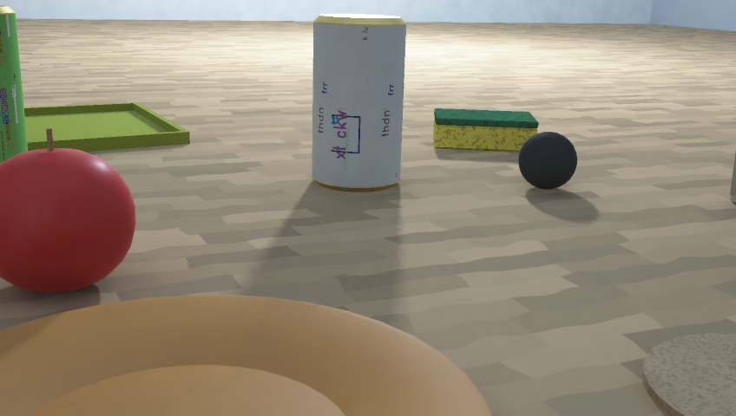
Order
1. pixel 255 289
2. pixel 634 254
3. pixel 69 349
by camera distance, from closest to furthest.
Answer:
pixel 69 349 → pixel 255 289 → pixel 634 254

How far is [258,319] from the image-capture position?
325 millimetres

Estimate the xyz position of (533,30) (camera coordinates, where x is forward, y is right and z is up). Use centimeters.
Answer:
(266.6, 55.3, 59.3)

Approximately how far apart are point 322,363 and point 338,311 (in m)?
0.03

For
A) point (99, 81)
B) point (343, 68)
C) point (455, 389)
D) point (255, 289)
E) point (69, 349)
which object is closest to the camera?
point (455, 389)

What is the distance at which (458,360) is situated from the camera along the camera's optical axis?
322mm

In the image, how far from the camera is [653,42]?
7.363ft

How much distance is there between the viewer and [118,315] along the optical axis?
321 mm

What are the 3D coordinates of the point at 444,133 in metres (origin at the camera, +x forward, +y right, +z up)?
(0.724, 0.070, 0.068)

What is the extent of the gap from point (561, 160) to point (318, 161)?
175 millimetres

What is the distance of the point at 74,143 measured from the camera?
0.67 m

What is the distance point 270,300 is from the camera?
337mm

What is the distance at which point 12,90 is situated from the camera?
55.6 centimetres

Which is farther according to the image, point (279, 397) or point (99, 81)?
point (99, 81)

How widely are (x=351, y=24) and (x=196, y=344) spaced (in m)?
0.29

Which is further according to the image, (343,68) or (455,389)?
(343,68)

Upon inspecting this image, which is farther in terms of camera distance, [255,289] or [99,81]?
[99,81]

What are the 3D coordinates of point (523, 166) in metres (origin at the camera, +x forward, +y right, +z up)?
(0.585, 0.114, 0.030)

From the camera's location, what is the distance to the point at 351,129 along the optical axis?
55.6 centimetres

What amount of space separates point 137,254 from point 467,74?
38.69 inches

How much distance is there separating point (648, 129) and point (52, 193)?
683 mm

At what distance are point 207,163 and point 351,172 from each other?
144 millimetres

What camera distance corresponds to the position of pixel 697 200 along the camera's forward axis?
1.893 feet
